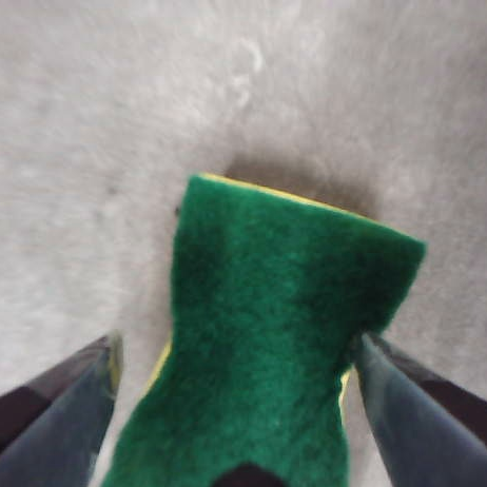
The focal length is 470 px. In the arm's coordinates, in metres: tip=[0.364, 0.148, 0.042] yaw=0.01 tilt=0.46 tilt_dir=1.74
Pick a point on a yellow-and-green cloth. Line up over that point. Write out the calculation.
Yellow-and-green cloth: at (274, 337)
Spot straight below the gripper: (239, 343)
Gap right in the picture: about 0.009 m
Gap up in the picture: about 0.003 m
Picture right, in the arm's axes = (cos(yaw), sin(yaw)) = (cos(0.01), sin(0.01)) = (1.000, 0.010)
Picture up, in the arm's axes = (-sin(yaw), cos(yaw)) = (-0.010, 1.000)
Move = gap right * picture right + gap up * picture up = 0.009 * (1.000, 0.010) + 0.003 * (-0.010, 1.000) = (0.009, 0.003) m
Goal = tip + move = (0.364, 0.148) + (0.009, 0.003) = (0.373, 0.151) m
Distance to move = sqrt(0.009^2 + 0.003^2) = 0.009 m
Lined up before moving (within 0.02 m)? 0.009 < 0.02, so yes
